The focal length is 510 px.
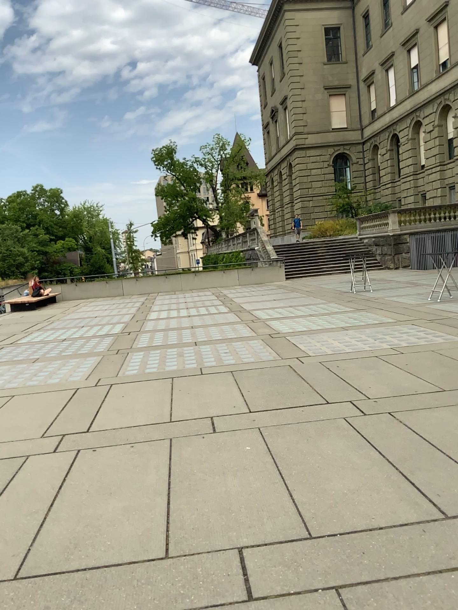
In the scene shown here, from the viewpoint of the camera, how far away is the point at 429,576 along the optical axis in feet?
7.36

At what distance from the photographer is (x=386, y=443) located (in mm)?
3730

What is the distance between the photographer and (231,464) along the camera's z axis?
3574 mm

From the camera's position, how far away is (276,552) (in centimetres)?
250

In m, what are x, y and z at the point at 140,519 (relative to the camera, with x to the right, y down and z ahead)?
(-0.51, 1.25, 2.93)

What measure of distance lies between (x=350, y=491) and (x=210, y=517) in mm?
863

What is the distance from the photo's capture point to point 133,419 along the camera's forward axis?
474 cm

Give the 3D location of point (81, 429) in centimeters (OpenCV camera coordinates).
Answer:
(-134, 113, 457)

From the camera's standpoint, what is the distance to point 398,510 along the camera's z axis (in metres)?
2.80

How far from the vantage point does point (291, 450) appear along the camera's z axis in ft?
12.3

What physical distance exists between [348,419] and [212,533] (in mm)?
1916

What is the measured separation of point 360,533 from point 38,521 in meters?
1.84

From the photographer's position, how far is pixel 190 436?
165 inches

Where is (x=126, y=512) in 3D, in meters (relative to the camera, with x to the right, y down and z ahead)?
(-0.62, 1.25, 3.02)

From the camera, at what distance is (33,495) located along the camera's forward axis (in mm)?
3332
